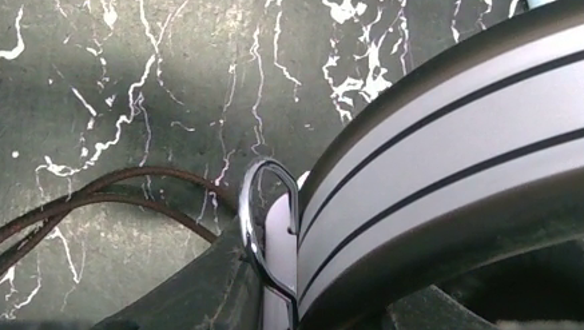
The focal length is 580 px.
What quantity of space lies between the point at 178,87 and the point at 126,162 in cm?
4.9

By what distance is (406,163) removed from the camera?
0.082 metres

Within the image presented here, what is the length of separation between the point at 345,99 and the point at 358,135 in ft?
0.881

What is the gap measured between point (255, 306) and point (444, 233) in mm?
46

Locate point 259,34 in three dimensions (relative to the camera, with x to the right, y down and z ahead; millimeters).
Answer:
(-18, -75, 328)

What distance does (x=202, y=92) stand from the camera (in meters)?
0.320

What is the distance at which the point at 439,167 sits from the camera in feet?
0.253

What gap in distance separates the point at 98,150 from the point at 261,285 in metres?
0.216

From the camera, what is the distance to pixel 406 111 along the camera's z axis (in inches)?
3.40

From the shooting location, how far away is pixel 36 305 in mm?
304

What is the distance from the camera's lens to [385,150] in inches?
3.42

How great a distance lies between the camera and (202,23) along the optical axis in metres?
0.313

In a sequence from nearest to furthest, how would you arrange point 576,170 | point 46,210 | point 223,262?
point 576,170
point 223,262
point 46,210

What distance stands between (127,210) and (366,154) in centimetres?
24.7

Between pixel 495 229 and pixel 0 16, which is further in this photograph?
pixel 0 16

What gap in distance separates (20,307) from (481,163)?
290mm

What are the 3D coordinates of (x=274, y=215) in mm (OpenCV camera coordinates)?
(-3, 10, 119)

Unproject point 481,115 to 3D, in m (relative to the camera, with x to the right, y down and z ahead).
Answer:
(0.025, -0.007, 0.076)

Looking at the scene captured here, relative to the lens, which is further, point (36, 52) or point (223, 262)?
point (36, 52)

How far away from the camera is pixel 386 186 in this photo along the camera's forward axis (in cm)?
8.3

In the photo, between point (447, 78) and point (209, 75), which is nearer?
point (447, 78)

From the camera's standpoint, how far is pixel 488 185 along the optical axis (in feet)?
0.233

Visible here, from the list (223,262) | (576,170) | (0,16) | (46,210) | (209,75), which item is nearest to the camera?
(576,170)
